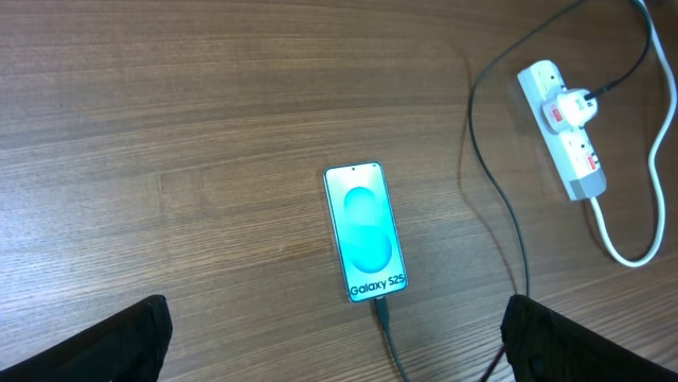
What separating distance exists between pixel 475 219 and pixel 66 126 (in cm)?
45.2

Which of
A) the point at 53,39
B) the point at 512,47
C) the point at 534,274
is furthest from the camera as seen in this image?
the point at 512,47

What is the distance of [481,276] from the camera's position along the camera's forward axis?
421mm

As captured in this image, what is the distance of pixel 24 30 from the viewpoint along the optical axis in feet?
1.051

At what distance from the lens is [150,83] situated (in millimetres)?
346

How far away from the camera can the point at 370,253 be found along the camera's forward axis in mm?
374

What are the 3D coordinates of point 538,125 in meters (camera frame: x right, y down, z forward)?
(0.293, -0.097, 0.502)

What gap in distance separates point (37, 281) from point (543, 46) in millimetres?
705

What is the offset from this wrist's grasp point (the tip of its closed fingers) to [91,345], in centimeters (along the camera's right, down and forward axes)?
(-4.7, -0.4, -3.0)

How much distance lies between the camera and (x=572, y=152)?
478 mm

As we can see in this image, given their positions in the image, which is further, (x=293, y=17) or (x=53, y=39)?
(x=293, y=17)

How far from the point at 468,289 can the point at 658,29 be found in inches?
26.39

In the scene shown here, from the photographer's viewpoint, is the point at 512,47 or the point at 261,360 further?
the point at 512,47

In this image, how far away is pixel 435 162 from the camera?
1.421 feet

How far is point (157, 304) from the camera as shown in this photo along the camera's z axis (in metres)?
0.089

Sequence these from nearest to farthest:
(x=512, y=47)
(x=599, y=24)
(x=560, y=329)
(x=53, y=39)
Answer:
(x=560, y=329), (x=53, y=39), (x=512, y=47), (x=599, y=24)

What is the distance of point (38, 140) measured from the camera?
1.006 ft

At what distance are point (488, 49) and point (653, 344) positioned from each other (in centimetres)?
48.8

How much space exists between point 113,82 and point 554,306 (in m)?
0.579

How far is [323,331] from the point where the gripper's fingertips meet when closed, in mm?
277

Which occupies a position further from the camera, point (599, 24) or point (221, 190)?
point (599, 24)

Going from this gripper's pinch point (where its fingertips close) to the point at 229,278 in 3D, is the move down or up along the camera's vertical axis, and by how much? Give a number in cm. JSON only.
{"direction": "down", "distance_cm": 5.0}

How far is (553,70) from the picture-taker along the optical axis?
1.625 feet

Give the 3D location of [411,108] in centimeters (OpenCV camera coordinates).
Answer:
(9.2, -10.6, 43.8)

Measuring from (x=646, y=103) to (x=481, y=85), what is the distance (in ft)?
1.176

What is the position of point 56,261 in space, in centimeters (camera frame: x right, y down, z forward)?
(-24.4, 6.0, 29.3)

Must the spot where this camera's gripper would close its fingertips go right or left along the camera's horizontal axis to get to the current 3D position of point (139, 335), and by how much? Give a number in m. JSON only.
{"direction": "left", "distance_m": 0.046}
